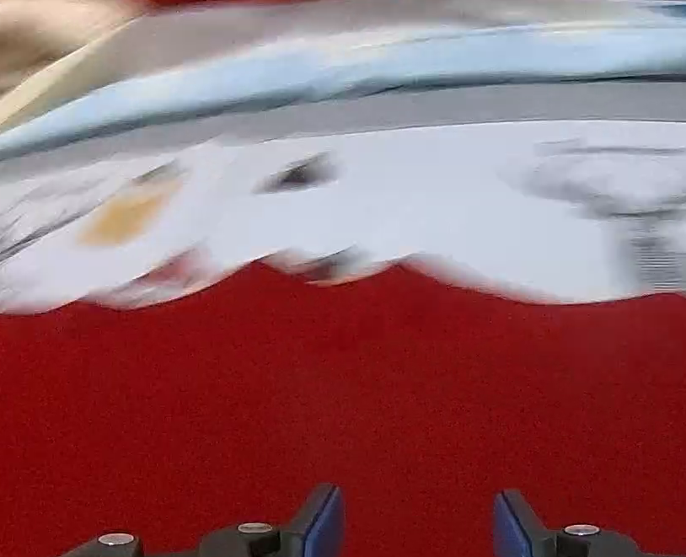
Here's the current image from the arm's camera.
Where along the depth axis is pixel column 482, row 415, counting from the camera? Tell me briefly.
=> About 31.9 centimeters.
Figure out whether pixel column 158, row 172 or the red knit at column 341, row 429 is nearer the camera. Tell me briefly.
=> The red knit at column 341, row 429, by the look of it.
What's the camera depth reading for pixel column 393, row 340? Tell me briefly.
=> Around 37.5 centimeters.
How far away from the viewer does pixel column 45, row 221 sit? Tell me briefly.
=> Somewhere near 64.5 centimeters.
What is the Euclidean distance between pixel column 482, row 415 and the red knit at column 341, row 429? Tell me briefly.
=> Looks like 7.5 centimeters.
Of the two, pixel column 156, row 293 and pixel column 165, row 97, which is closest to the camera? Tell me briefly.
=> pixel column 156, row 293
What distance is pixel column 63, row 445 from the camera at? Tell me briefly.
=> The camera is 36.3 centimeters from pixel column 63, row 445.
